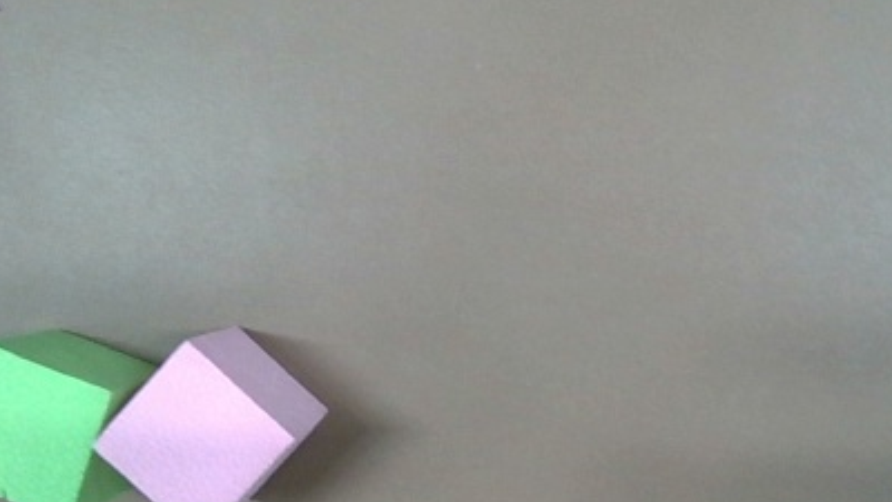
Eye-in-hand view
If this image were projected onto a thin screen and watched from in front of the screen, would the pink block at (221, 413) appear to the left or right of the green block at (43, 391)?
right
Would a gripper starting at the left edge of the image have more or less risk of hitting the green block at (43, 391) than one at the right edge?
more
